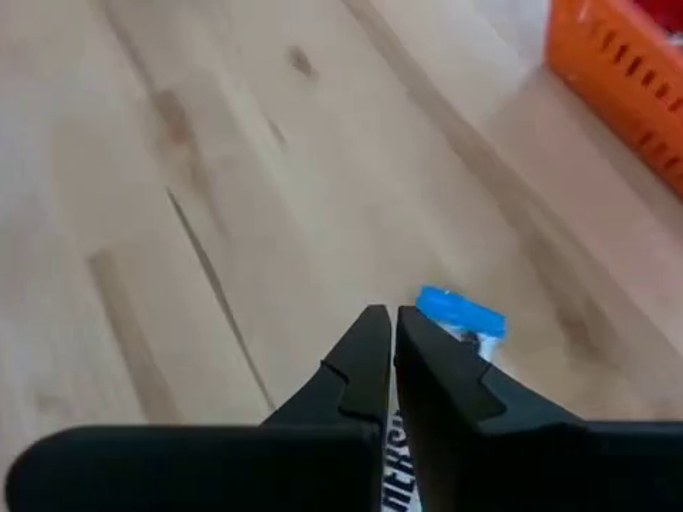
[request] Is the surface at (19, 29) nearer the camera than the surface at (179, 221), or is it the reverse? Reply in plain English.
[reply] That would be the surface at (179, 221).
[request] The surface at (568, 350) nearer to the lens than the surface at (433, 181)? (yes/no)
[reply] yes
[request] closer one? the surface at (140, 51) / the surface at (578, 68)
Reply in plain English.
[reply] The nearer one is the surface at (578, 68).
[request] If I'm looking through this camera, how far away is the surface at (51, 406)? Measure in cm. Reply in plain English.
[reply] Close to 18.2 cm.
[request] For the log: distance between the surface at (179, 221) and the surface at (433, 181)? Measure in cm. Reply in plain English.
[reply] Best guess: 11.2 cm.
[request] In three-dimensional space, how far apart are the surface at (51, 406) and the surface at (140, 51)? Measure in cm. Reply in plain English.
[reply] roughly 17.1 cm
